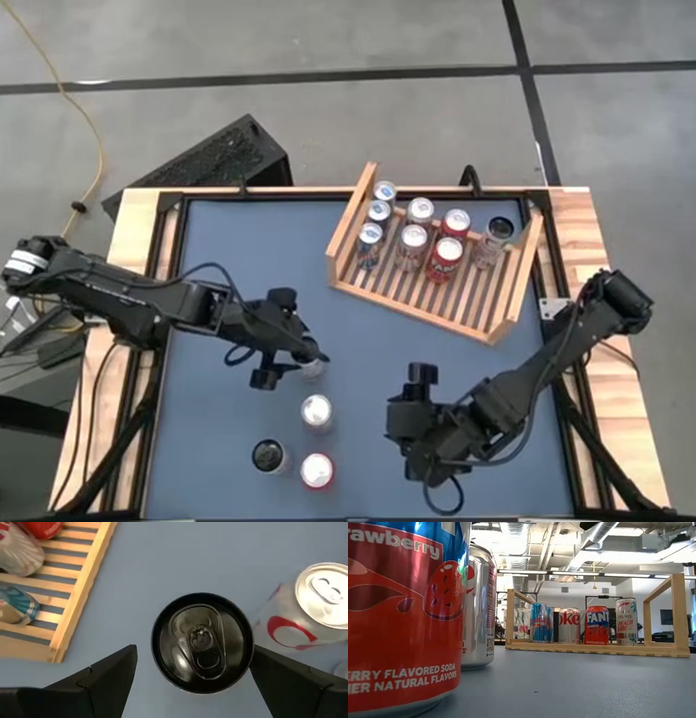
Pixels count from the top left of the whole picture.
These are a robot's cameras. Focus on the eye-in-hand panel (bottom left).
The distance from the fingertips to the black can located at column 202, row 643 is 14 mm.
